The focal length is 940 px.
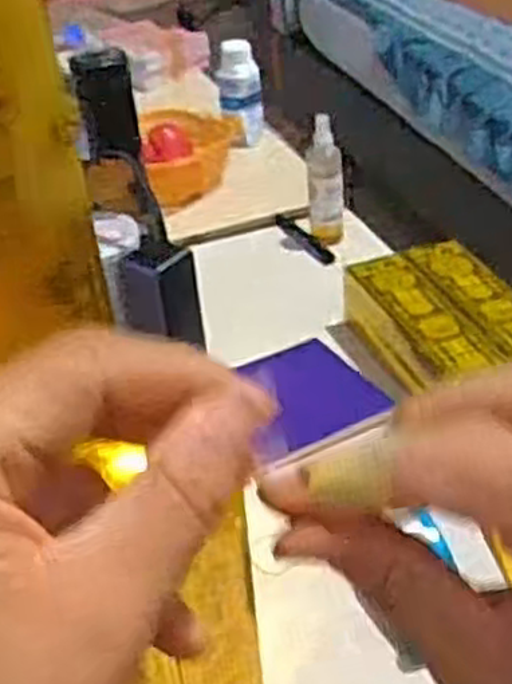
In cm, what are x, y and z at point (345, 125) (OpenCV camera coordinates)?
(23.7, -55.9, 251.3)

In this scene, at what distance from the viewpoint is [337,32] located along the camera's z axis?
8.100ft

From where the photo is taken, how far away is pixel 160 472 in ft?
0.655

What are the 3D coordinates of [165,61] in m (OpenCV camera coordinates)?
(-0.154, -0.484, 1.718)

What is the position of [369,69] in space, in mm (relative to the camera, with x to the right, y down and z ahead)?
(269, -633, 2266)

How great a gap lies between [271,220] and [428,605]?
3.376ft

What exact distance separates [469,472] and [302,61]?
266.2 centimetres

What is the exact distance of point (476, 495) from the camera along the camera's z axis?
186mm

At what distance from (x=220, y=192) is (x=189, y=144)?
0.086 m

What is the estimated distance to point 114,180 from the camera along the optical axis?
0.946m

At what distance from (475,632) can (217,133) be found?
120.1 cm

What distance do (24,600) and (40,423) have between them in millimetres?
36

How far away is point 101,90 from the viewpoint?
1.075 m

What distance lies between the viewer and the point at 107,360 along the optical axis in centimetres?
20.3

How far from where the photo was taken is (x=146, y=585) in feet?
0.618

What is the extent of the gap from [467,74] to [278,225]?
2.802 feet

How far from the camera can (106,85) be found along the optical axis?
1.073 meters

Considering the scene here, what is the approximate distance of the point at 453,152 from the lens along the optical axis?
6.299 ft
